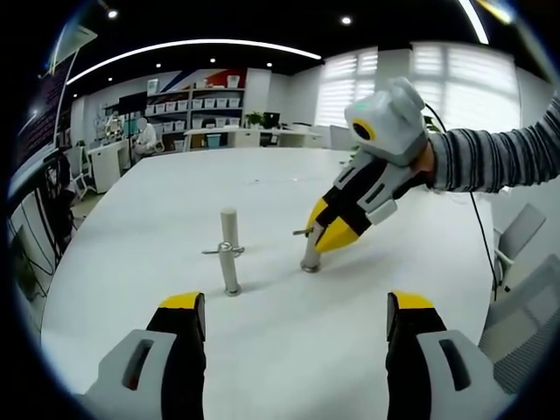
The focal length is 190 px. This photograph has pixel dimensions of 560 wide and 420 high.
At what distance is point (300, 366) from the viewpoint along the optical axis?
0.117 meters

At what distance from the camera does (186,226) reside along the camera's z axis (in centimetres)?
27.5

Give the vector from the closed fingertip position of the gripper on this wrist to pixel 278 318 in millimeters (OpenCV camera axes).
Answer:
(-16, 43, 45)

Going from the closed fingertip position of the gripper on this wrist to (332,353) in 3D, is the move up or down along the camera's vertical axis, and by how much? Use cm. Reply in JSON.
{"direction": "down", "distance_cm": 6.6}

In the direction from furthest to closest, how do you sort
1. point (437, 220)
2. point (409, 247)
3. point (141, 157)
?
point (141, 157)
point (437, 220)
point (409, 247)

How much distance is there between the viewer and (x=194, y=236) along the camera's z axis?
25.5 centimetres

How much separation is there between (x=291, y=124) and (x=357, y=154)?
12.777 ft

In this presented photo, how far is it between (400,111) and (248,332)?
0.780ft

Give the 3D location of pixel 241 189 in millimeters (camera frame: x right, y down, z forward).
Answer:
(-123, -60, 437)

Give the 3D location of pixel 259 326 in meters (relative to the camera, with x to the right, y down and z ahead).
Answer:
(-0.030, 0.106, 0.149)

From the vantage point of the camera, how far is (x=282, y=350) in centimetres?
13.0

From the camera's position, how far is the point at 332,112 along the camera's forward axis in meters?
3.349

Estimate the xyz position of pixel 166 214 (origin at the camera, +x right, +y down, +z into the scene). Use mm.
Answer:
(-238, 2, 295)

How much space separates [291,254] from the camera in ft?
0.821

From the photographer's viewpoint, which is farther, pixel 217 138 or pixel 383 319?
pixel 217 138

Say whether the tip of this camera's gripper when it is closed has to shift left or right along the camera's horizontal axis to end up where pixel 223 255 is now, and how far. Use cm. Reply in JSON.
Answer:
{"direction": "left", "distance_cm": 6.3}

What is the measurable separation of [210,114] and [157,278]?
4944 mm

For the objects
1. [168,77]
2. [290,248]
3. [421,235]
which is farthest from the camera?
[168,77]

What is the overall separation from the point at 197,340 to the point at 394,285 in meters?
0.231

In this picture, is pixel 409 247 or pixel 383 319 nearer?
pixel 383 319

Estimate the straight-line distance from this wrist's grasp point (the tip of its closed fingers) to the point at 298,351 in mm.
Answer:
63

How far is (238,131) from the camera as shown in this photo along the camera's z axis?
249.8cm

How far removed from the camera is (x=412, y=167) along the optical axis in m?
0.153

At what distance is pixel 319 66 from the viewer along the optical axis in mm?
3377

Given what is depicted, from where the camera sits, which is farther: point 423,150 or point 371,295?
point 371,295

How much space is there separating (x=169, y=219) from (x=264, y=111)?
517.4 centimetres

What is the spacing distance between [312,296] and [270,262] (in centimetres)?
7.0
